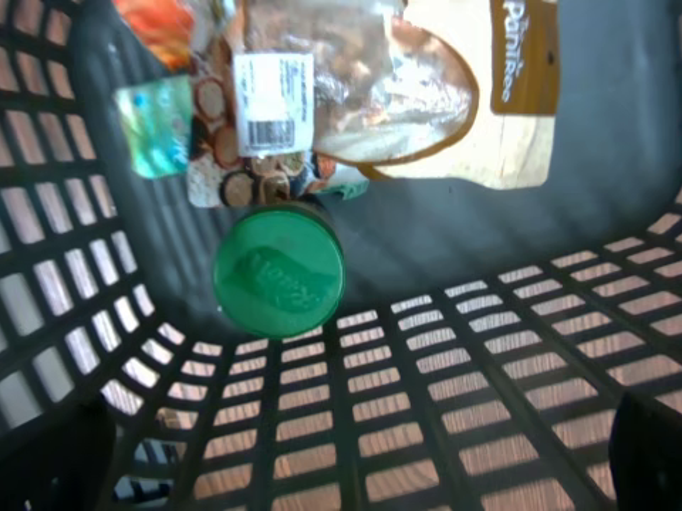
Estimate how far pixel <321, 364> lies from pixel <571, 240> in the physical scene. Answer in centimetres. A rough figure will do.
19 cm
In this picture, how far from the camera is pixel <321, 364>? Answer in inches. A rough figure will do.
10 in
